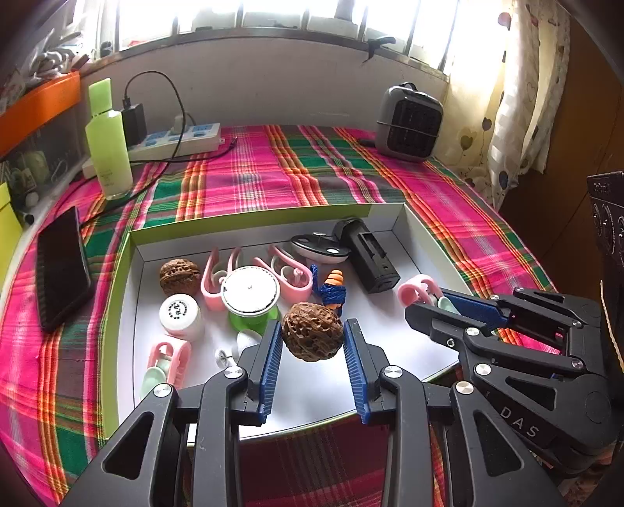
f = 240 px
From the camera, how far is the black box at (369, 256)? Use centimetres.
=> 17.9 centimetres
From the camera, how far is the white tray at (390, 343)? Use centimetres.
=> 15.6 centimetres
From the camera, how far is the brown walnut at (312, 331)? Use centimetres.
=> 10.6 centimetres
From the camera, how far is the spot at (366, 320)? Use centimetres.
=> 16.6 centimetres
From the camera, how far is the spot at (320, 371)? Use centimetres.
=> 13.8 centimetres
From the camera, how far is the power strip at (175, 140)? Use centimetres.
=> 28.4 centimetres
